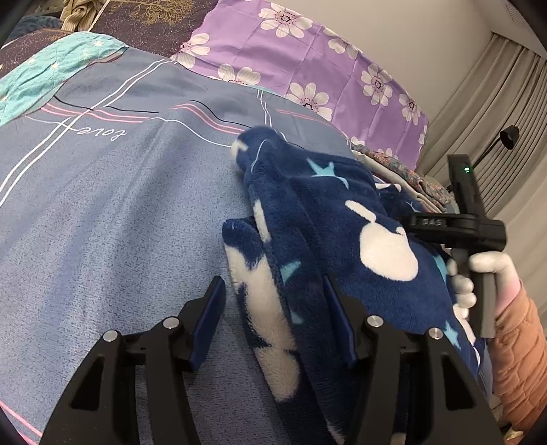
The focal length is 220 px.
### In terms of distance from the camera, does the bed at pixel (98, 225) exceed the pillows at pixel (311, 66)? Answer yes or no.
no

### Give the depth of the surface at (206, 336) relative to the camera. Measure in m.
0.076 meters

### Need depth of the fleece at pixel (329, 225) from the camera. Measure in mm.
137 millimeters

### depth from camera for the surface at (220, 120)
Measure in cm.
27.0 centimeters

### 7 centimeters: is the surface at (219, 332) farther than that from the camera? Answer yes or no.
yes

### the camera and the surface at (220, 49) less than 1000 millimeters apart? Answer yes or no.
yes

